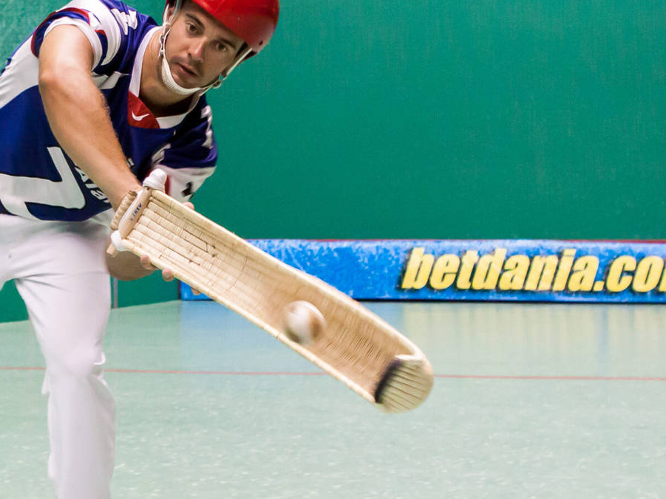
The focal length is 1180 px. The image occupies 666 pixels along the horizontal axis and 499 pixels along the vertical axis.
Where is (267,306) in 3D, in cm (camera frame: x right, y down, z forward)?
(-8, 7, 138)

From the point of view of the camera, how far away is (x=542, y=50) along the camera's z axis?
9.84 m

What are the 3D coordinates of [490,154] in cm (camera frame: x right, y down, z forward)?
(126, -77, 984)

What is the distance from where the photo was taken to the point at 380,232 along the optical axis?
9.91 m

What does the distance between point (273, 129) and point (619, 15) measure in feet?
9.50

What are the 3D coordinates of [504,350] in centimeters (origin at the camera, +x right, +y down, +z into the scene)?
(77, 46, 549)

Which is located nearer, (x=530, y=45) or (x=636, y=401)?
(x=636, y=401)

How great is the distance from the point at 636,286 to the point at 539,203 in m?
0.99

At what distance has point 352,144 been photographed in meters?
9.90

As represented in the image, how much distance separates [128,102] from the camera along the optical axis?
1.75 m

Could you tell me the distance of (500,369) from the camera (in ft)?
15.4

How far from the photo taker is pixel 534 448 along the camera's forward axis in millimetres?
2926

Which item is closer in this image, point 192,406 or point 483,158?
point 192,406

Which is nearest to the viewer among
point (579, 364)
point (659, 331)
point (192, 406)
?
point (192, 406)

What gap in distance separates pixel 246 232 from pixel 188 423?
6826 mm

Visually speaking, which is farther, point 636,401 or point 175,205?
point 636,401

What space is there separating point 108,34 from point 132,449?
1.34 meters

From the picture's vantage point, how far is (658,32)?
9.84 metres

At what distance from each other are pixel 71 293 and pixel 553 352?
4.02 meters

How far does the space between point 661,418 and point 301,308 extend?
2377mm

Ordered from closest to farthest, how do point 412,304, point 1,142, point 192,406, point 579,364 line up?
1. point 1,142
2. point 192,406
3. point 579,364
4. point 412,304

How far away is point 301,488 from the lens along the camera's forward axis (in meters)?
2.39

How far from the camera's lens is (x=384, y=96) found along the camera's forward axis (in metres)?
9.87
